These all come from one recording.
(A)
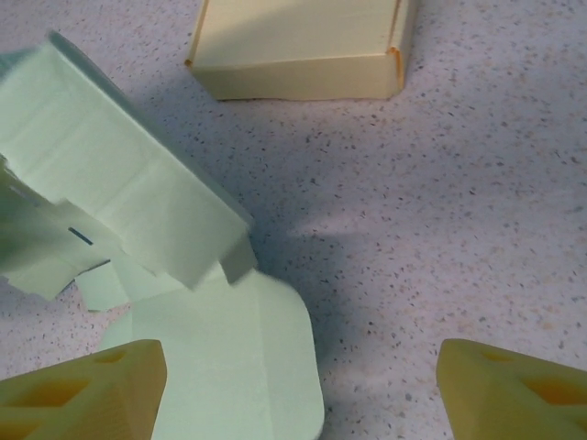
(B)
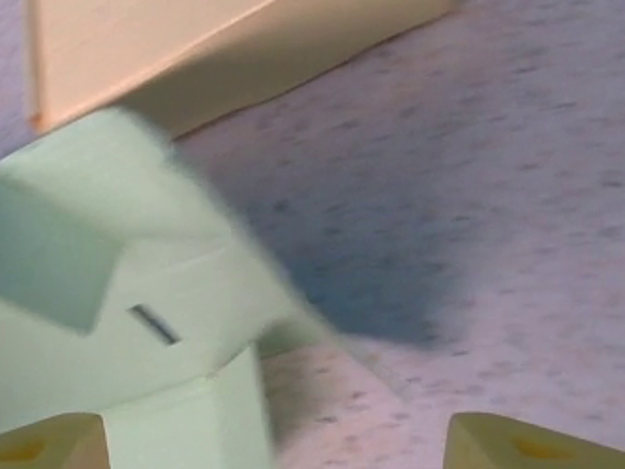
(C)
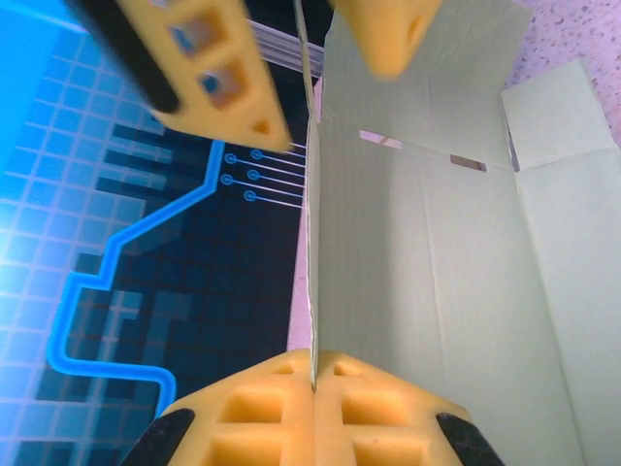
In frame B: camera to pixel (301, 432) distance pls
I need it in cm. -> approximately 22.3 cm
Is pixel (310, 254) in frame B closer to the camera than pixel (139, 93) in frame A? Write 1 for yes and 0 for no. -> 1
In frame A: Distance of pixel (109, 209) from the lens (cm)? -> approximately 13.3 cm
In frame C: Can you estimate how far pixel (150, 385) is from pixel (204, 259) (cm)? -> approximately 17.4 cm
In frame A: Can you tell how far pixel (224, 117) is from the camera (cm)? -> approximately 28.7 cm
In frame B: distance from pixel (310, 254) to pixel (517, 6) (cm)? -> approximately 9.7 cm
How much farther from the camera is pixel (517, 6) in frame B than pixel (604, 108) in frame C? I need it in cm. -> 4.3 cm
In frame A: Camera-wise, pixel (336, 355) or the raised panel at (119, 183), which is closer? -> the raised panel at (119, 183)
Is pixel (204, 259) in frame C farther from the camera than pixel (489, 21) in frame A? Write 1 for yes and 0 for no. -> 1
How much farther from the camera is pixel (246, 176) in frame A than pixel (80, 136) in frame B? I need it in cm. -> 9.8 cm
